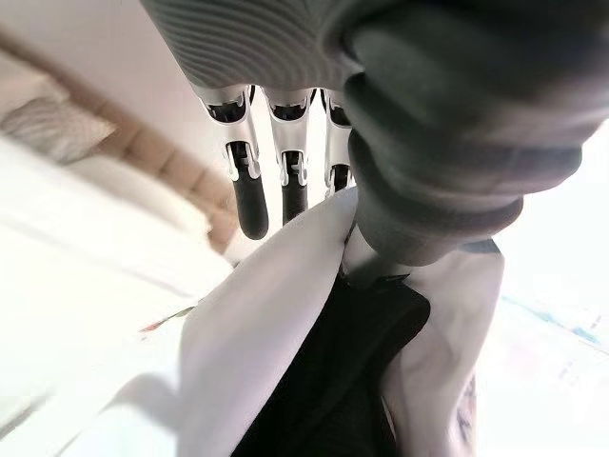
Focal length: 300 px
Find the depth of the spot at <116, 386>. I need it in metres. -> Approximately 0.097 metres.
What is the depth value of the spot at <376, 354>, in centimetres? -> Approximately 8.7 centimetres.
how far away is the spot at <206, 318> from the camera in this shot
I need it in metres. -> Approximately 0.085 metres.
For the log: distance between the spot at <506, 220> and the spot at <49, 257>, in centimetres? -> Approximately 72.4 centimetres.
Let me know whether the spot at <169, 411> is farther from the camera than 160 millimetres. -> No.
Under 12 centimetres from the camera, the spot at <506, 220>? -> Yes.
